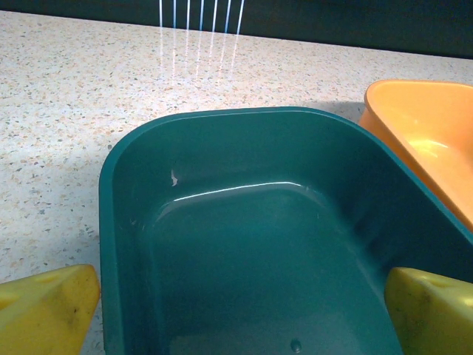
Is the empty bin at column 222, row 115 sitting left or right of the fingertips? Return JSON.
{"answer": "left"}
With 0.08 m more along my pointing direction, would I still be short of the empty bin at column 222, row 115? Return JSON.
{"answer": true}
